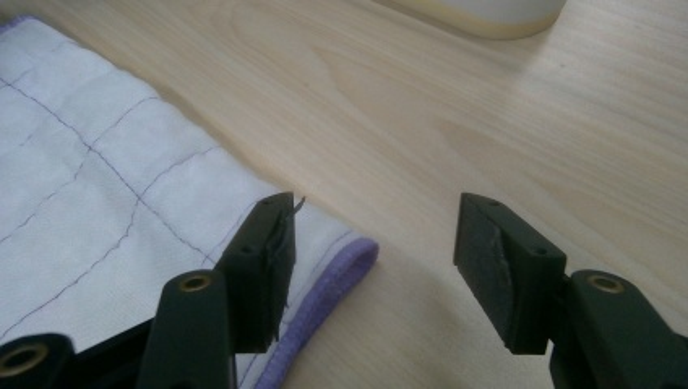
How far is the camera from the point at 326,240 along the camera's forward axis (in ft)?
0.421

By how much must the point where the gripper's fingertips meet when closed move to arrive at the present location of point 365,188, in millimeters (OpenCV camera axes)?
(1, -9, 42)

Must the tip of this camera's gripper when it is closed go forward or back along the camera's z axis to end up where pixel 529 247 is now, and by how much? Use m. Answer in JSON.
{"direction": "back", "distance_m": 0.042}

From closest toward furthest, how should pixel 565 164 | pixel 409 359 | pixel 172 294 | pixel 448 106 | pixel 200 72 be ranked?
pixel 172 294 → pixel 409 359 → pixel 565 164 → pixel 448 106 → pixel 200 72

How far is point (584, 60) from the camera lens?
0.174 metres

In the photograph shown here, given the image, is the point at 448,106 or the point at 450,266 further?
the point at 448,106

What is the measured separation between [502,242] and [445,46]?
5.68 inches

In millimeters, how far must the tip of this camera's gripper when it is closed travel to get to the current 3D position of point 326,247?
25

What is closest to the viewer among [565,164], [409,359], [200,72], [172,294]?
[172,294]

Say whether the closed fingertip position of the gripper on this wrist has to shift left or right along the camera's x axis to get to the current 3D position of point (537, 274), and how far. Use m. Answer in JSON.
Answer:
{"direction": "right", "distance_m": 0.029}

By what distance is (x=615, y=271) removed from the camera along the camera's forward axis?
0.127m

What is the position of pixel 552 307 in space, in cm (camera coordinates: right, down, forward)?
(4.2, 2.3, 7.1)

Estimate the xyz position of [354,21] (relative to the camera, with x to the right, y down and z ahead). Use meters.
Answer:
(0.007, -0.101, 0.206)

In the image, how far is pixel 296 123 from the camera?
0.175m

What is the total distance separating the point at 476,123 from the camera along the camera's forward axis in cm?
16.4

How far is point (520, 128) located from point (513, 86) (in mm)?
26

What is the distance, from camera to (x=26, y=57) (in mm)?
203

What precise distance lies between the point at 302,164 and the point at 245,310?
101mm

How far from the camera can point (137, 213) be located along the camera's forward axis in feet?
0.527

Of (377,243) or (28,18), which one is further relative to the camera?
(28,18)

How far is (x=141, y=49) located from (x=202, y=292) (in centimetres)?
21.1

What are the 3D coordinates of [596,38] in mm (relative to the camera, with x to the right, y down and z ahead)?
(130, -81, 180)

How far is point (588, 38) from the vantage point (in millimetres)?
181

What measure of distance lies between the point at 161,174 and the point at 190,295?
0.404ft

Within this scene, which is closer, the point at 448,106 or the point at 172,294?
the point at 172,294

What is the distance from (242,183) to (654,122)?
0.600 feet

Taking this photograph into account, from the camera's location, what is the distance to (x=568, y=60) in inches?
6.90
